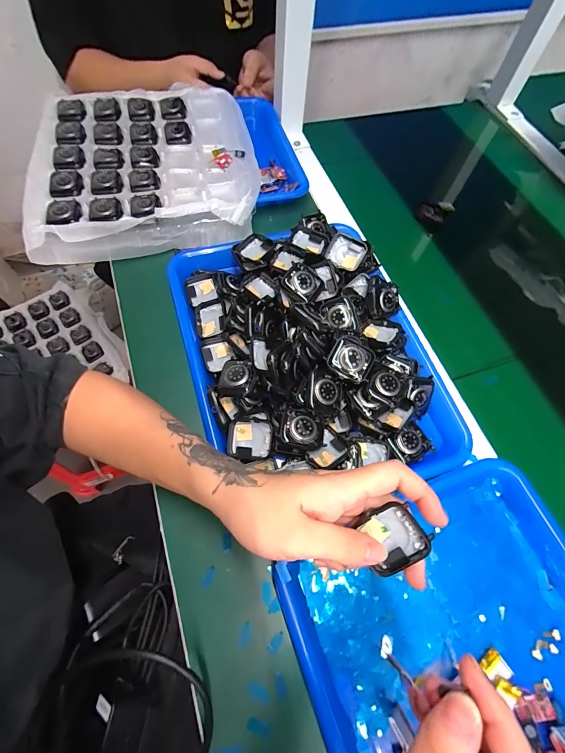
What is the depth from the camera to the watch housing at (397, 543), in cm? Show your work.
Edge pixels: (378, 507), (407, 568)
Actual size across the view ≈ 4.5 cm
Size in pixels = √((407 - 378)² + (568 - 507)²) = 68 px
Focal length ≈ 340 px
Depth = focal length · actual size / size in pixels = 340 · 4.5 / 68 = 22.5 cm
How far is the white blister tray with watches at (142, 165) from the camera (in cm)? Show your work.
Edge pixels: (25, 178), (261, 178)
Actual size across the view ≈ 34.1 cm
Size in pixels = 261 - 25 = 236 px
Depth = focal length · actual size / size in pixels = 340 · 34.1 / 236 = 49.1 cm
